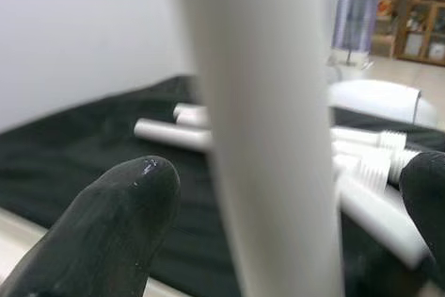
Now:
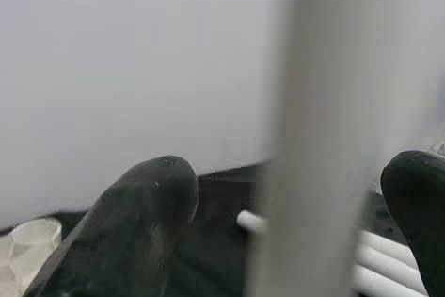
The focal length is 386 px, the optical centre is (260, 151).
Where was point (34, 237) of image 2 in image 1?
out of view
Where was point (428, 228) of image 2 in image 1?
on the gripper
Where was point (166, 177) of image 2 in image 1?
on the gripper
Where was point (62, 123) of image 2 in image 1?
out of view
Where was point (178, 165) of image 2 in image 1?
on the gripper
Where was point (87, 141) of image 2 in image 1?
out of view
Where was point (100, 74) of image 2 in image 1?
out of view
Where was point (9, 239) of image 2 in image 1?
out of view
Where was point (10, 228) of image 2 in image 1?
out of view
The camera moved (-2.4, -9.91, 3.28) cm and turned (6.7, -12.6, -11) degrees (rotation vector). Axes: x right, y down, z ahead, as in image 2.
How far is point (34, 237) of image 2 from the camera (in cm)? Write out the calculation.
Match in image 1: out of view, so can't triangulate
Depth by eye ≈ 51.2 cm
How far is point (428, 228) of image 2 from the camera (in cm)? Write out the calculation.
Match in image 1: it moves with the camera, so can't triangulate
Depth by eye ≈ 8.2 cm
